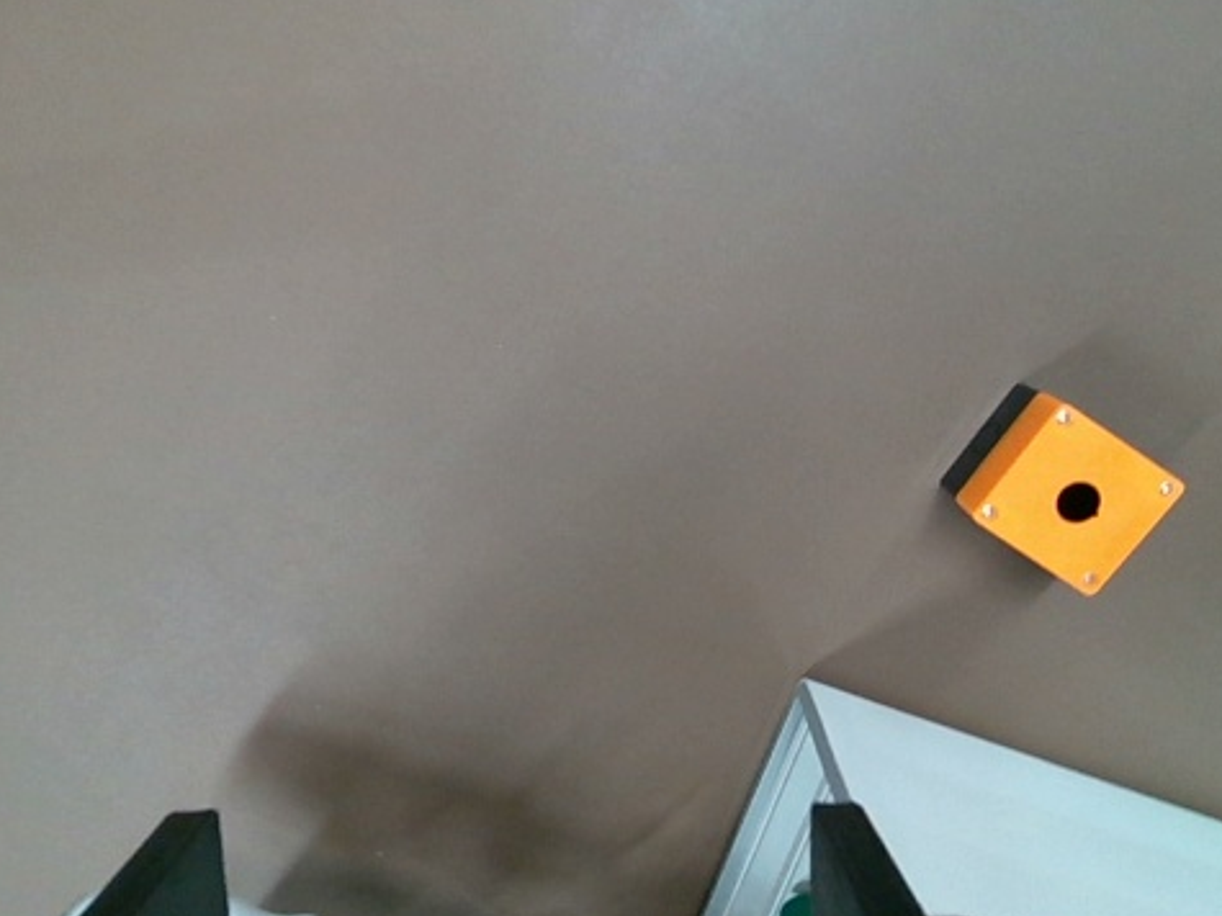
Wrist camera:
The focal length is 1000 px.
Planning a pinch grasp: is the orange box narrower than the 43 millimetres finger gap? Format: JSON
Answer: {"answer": false}
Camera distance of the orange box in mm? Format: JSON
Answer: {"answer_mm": 490}
